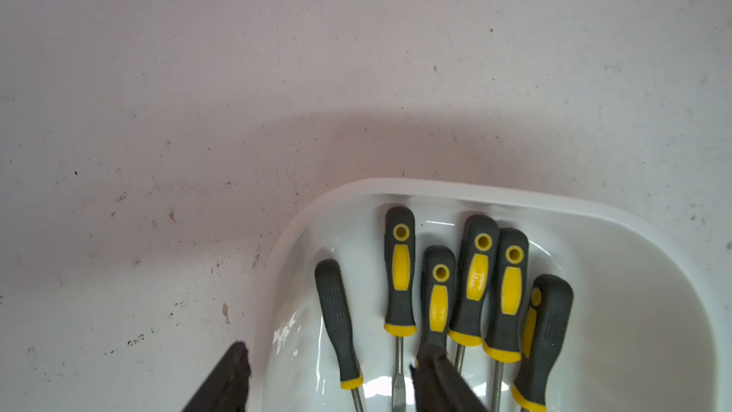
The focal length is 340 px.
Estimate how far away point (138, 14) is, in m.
0.217
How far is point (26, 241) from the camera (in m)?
0.219
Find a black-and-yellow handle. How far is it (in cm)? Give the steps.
Pixel: (552, 295)
Opposite edges: (526, 409), (556, 276)
Span in the image = sqrt((556 - 526)^2 + (409 - 276)^2) = 136 px
True span ≈ 6.2 cm
Depth = focal length * true span / span in the image = 340 * 6.2 / 136 = 15.5 cm
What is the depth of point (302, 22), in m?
0.203
